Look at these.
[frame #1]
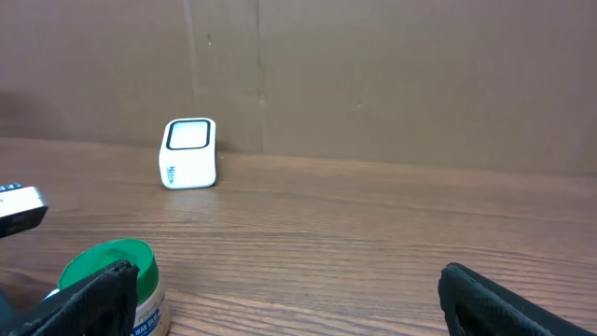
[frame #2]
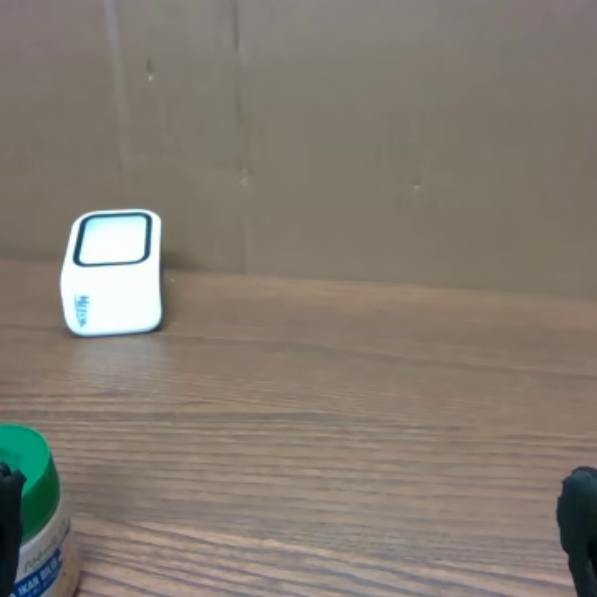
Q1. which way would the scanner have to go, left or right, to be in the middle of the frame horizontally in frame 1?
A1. right

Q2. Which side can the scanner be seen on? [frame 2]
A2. left

